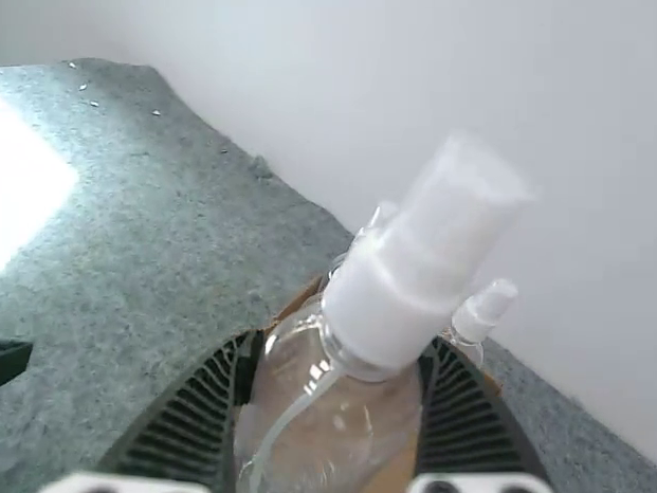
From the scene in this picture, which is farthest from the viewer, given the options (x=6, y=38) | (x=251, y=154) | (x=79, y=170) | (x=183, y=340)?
(x=6, y=38)

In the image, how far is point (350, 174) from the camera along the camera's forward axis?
0.516 m

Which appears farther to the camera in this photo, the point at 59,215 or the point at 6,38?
the point at 6,38

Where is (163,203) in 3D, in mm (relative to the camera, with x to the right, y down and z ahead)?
(-160, -42, 470)

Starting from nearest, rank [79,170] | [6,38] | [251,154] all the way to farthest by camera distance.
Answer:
1. [79,170]
2. [251,154]
3. [6,38]

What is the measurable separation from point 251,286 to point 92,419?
0.162 m

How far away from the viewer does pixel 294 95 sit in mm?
531

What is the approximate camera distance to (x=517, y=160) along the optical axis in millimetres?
405

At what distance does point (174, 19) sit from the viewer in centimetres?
61.0

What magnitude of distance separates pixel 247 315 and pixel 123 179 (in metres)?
0.204

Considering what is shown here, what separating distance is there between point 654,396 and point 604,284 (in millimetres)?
105

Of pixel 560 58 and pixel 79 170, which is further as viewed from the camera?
pixel 79 170

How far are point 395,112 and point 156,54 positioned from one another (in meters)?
0.375

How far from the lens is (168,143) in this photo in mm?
557

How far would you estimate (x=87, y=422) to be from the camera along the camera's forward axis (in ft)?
0.943

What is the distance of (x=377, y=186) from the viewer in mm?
499

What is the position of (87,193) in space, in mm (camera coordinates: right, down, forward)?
(-221, -49, 446)

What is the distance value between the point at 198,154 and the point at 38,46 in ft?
1.641

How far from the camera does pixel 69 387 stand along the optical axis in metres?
0.301

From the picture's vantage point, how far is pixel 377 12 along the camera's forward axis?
0.442m

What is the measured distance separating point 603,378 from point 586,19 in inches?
11.70

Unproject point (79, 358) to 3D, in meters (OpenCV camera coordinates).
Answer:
(-0.162, 0.073, 0.318)
